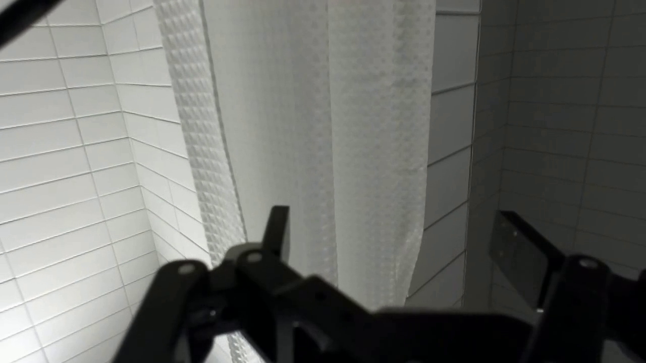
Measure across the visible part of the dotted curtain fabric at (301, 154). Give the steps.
True size ~ 19.9 cm
Edge pixels: (189, 154), (427, 154)
Apparent size = 427 - 189 = 238 px
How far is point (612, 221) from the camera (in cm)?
102.4
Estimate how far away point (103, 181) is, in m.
1.051
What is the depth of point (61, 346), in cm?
105.8
